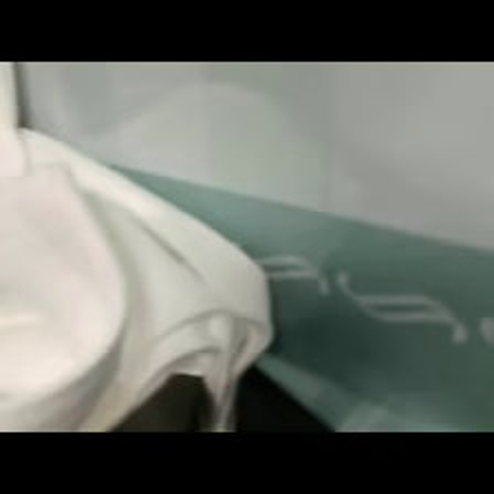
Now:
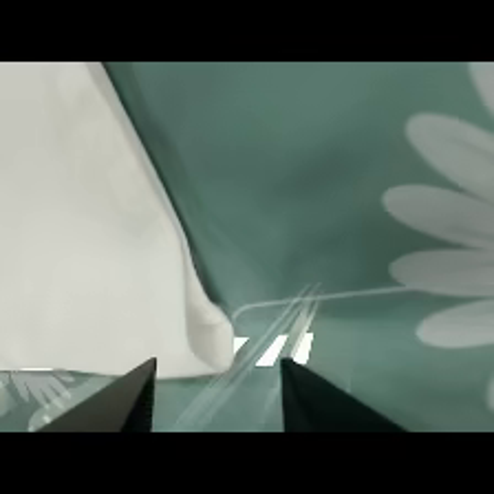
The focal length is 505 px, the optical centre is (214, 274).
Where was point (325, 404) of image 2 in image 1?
on the gripper
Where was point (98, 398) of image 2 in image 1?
on the gripper
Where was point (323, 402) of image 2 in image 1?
on the gripper
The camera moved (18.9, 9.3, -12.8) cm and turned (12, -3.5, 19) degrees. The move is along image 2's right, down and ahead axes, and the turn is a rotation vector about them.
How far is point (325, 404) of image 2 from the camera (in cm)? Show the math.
In image 1: it moves with the camera, so can't triangulate
Estimated depth ≈ 15.0 cm
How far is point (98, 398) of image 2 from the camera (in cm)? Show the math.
In image 1: it moves with the camera, so can't triangulate
Estimated depth ≈ 15.2 cm
